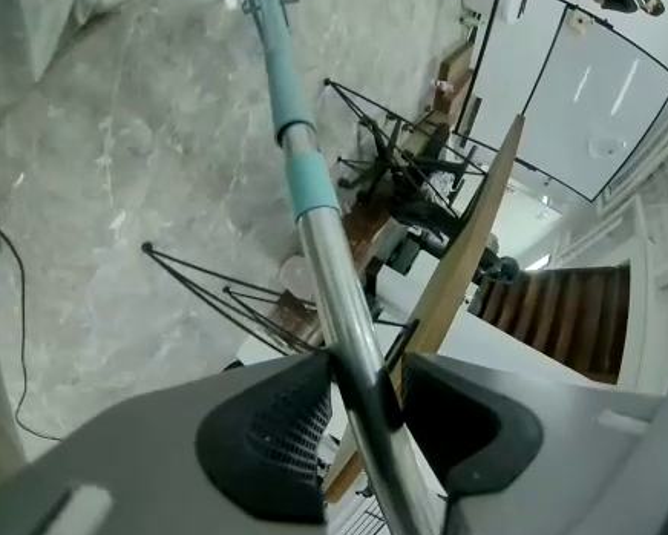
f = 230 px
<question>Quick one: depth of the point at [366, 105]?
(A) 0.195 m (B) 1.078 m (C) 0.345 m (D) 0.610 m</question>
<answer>B</answer>
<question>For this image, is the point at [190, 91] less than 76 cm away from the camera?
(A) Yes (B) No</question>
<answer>A</answer>
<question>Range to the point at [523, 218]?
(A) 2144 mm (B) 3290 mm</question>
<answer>B</answer>
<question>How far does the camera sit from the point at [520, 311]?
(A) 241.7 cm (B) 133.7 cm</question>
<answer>A</answer>
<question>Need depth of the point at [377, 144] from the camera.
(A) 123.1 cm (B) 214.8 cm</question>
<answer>A</answer>
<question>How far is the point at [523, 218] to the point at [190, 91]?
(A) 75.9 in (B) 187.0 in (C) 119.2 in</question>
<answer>B</answer>
